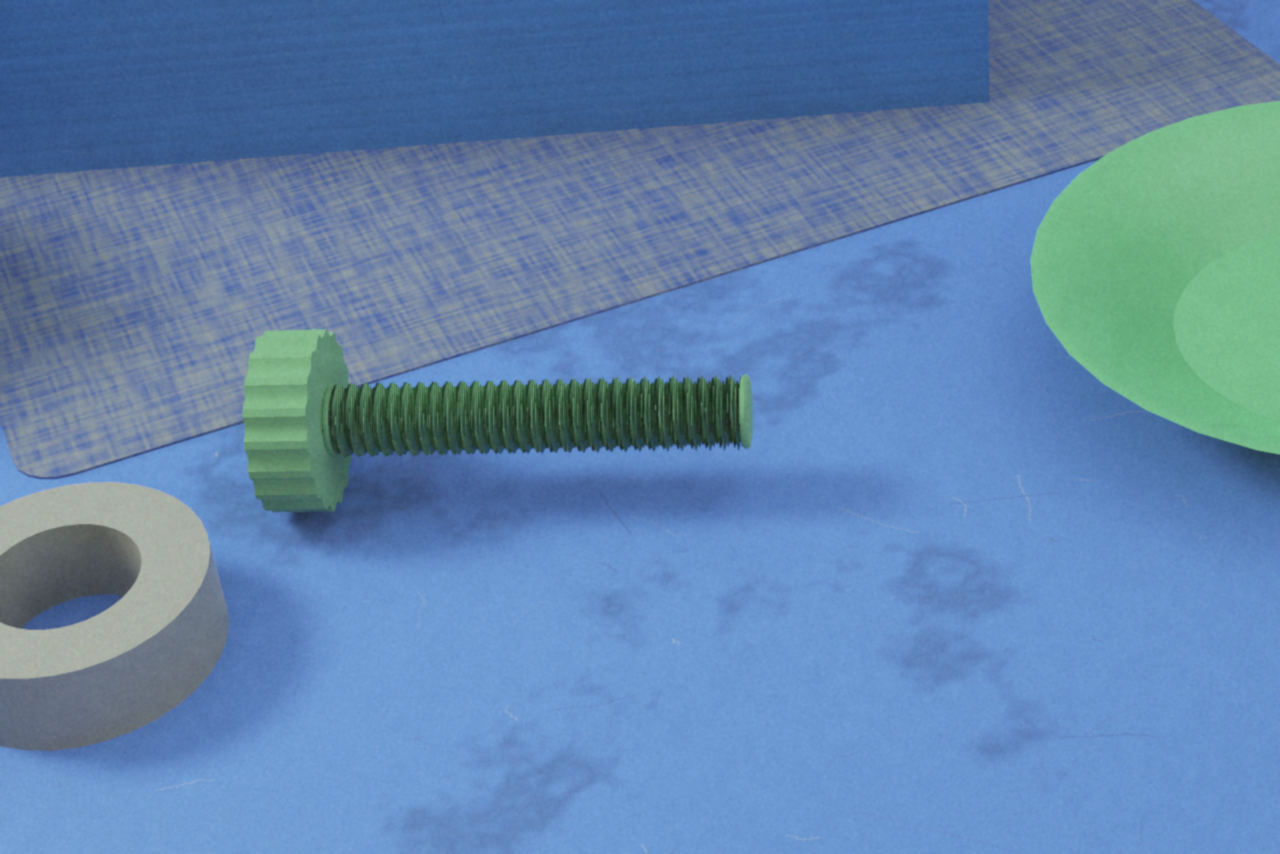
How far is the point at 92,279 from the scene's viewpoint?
1.991 feet

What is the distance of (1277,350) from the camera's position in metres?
0.530

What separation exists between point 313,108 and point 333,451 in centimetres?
15.2

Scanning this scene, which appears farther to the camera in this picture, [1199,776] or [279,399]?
[279,399]

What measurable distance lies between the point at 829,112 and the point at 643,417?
0.526 ft

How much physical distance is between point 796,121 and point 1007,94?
55 millimetres

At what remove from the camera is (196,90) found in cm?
63.5

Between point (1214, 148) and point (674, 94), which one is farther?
point (674, 94)

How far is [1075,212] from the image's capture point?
1.816ft

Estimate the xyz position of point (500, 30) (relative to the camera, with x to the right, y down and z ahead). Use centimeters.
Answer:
(-3.5, -10.0, 62.2)

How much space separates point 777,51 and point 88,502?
220mm

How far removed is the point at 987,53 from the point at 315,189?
175 mm

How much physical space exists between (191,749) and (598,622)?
0.083m

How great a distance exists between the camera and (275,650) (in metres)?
0.491

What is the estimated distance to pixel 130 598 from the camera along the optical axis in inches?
18.83

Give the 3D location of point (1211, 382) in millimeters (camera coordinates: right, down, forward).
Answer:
(122, -9, 524)

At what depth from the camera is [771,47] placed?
0.624m

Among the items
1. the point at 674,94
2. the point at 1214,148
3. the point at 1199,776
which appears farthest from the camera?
the point at 674,94

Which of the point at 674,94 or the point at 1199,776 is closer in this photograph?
the point at 1199,776

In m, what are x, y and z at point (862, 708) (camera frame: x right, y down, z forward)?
(0.042, 0.053, 0.461)

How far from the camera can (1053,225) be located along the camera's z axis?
548mm

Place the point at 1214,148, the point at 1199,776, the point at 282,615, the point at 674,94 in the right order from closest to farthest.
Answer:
the point at 1199,776 < the point at 282,615 < the point at 1214,148 < the point at 674,94

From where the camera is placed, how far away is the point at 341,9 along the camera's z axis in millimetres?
620
